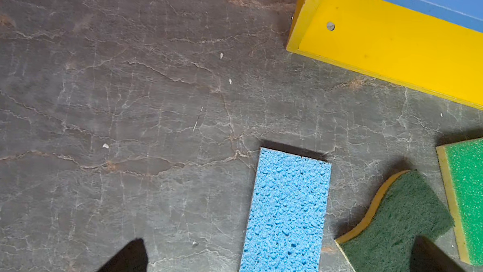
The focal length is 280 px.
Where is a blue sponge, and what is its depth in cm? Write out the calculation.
Location: (282, 246)
Edge pixels: (249, 217), (323, 230)
Size in pixels = sqrt((323 - 249)**2 + (230 - 217)**2) = 75 px
Actual size ~ 7.4 cm
Depth = focal length * actual size / size in pixels = 280 * 7.4 / 75 = 27.6 cm
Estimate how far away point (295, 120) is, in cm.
30.3
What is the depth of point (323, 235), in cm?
28.4
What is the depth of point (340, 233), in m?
0.29
